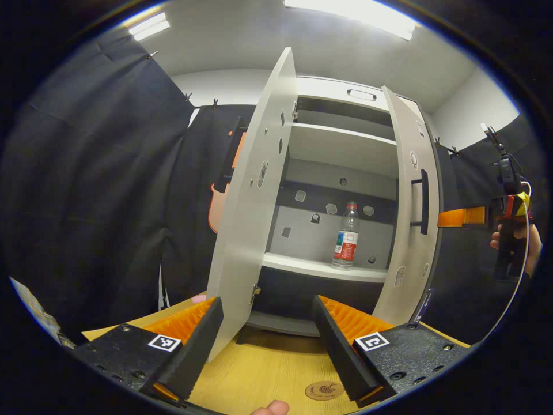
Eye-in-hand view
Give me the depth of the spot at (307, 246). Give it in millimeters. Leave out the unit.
708
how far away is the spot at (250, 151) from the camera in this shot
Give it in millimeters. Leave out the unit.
224
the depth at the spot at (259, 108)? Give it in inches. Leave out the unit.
9.4
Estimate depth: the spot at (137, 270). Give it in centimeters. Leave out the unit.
64.1
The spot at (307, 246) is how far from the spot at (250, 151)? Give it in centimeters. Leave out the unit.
57.0
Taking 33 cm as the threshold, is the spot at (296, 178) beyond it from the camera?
Yes.
